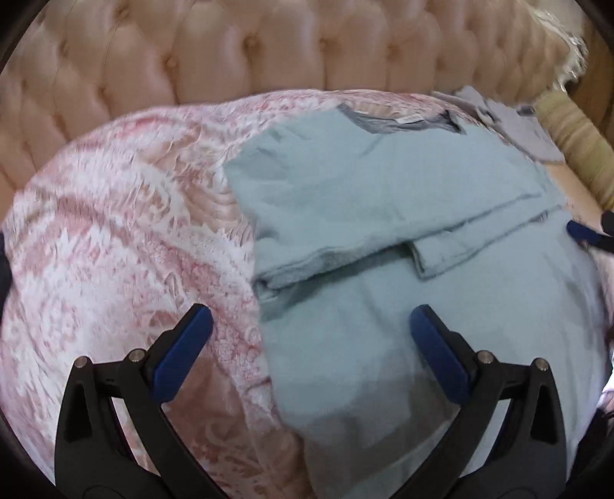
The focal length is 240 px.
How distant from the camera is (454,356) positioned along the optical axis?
73 millimetres

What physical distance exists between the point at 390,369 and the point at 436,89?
56.0 cm

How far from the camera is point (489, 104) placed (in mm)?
337

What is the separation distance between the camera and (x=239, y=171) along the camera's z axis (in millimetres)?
168

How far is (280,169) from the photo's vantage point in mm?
164

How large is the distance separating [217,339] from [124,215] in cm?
12.7

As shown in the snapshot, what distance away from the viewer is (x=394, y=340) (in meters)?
0.115

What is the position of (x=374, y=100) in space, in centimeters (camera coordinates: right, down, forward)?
(8.3, -18.4, 25.9)

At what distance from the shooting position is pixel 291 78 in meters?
0.347

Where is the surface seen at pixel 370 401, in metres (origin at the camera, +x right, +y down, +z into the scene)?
(0.032, 0.085, 0.102)

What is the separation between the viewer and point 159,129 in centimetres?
22.0

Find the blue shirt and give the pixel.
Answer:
(384, 184)

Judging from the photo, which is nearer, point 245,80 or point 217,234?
point 217,234

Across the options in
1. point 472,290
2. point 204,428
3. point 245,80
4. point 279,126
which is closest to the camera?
point 204,428

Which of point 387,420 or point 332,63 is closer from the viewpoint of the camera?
point 387,420

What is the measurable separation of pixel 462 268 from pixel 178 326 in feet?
0.539

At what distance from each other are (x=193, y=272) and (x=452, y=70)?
606mm

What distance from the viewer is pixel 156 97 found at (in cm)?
30.4
